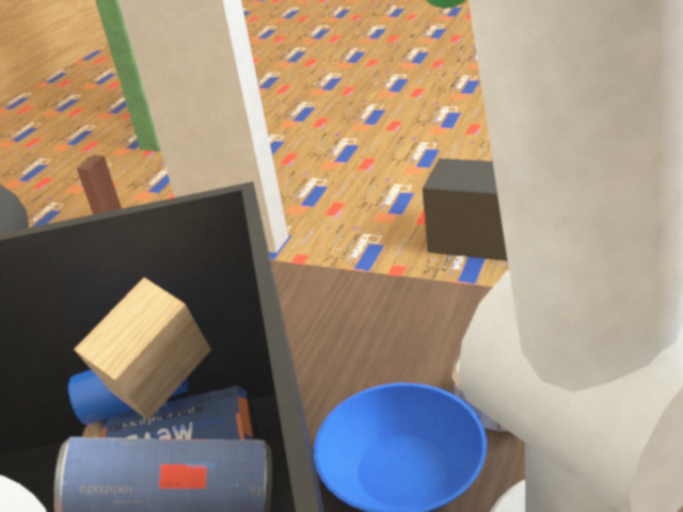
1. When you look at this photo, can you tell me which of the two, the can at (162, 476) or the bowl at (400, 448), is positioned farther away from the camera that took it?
Between the can at (162, 476) and the bowl at (400, 448), the object deeper in the scene is the bowl.
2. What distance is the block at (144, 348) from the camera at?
The z-distance from the camera to the block at (144, 348) is 535 mm.
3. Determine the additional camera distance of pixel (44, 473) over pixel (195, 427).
Subtracting the depth of pixel (195, 427) from that of pixel (44, 473) gives 93 mm.
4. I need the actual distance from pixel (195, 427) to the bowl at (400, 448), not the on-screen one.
The estimated distance from the bowl at (400, 448) to pixel (195, 427) is 175 mm.
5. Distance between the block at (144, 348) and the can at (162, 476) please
The vector from the block at (144, 348) to the can at (162, 476) has a length of 87 mm.
